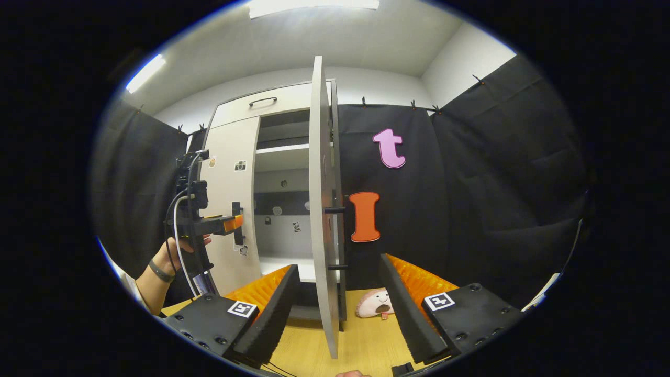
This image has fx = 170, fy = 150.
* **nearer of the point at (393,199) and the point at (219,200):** the point at (219,200)
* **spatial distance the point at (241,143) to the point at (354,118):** 76.2 cm
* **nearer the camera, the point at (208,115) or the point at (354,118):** the point at (354,118)
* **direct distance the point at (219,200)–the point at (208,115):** 172.8 cm
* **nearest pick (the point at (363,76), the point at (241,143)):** the point at (241,143)
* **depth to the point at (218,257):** 47.4 cm
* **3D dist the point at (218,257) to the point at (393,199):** 93.2 cm
